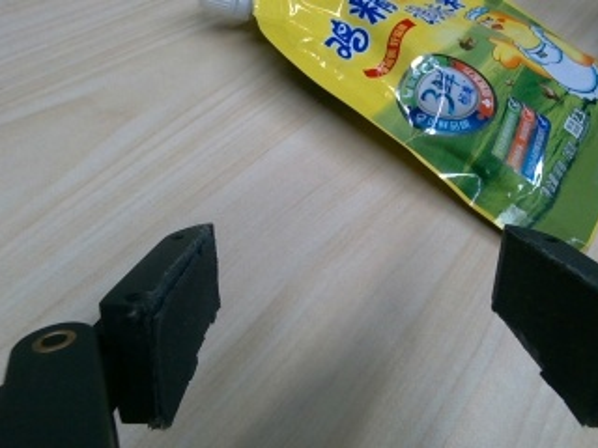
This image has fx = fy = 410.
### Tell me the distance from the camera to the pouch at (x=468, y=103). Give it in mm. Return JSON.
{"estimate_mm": 165}

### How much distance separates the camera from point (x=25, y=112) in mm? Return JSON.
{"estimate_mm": 161}

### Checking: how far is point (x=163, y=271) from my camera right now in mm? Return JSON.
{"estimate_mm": 75}

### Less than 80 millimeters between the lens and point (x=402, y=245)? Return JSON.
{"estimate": false}

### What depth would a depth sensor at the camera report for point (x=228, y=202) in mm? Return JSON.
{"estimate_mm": 152}

